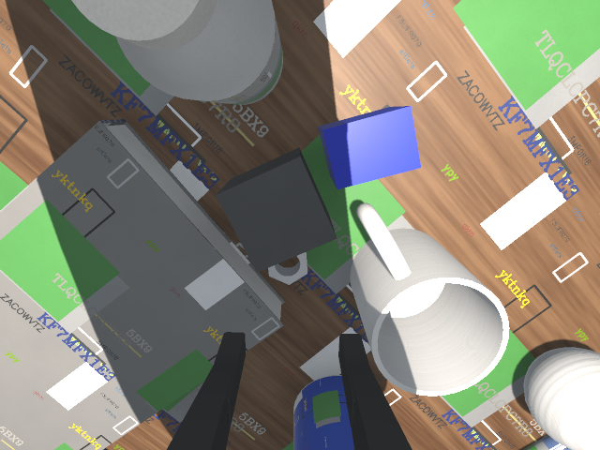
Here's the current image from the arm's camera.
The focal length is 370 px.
[request] Work out which of the block at (277, 211) and the book at (113, 295) is closer to the camera.
[reply] block
[request] How far away does the bottle at (206, 57) sit from the point where this was shot in metres?
[reply] 0.102
[request] Please report the distance between the lens and the mug at (428, 320). Report lengths in metres.
[reply] 0.252
[request] Find the depth of the ball at (566, 396). Report lengths in metres.
[reply] 0.232
[request] camera-to-spot at (583, 321) minus camera-to-spot at (316, 169) in metres?
[reply] 0.036
[request] Could you work out the distance between the mug at (428, 320) and the ball at (566, 396) in metres?
[reply] 0.093
